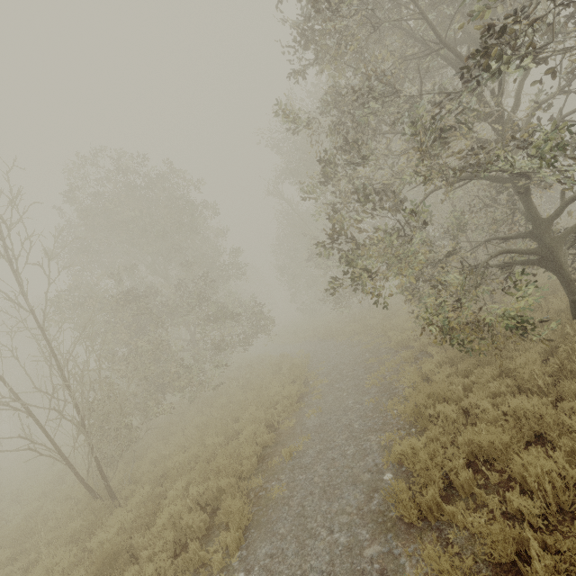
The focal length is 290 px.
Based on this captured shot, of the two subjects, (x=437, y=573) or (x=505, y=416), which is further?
(x=505, y=416)

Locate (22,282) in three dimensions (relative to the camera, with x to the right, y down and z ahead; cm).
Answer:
(-716, -16, 775)

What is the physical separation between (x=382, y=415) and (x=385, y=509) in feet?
9.80

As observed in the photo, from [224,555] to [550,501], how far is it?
16.5 feet

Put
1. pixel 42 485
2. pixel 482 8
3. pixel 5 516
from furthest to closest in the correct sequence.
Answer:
pixel 42 485 → pixel 5 516 → pixel 482 8

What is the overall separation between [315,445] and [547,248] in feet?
25.1

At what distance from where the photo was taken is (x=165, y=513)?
582 centimetres

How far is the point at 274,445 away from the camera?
27.1 ft

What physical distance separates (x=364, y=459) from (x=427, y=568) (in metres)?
2.49

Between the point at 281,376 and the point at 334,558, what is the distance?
10.1 meters

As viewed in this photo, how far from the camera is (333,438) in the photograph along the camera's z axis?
7355mm

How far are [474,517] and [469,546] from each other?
1.45 feet

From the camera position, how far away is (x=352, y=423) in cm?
771

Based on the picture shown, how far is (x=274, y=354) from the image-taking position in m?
22.4

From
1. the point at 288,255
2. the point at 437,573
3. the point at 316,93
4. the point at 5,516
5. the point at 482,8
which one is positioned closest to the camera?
the point at 437,573

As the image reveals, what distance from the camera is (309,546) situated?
180 inches

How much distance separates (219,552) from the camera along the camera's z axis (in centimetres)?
520

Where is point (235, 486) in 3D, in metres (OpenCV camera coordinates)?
(-1.20, 4.54, 6.59)

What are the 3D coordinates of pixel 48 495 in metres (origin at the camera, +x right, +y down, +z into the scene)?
(-8.84, 7.65, 10.62)

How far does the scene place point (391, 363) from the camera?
35.4 feet

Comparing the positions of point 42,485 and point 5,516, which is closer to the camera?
point 5,516

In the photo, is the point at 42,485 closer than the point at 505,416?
No

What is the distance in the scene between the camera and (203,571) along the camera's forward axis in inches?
189
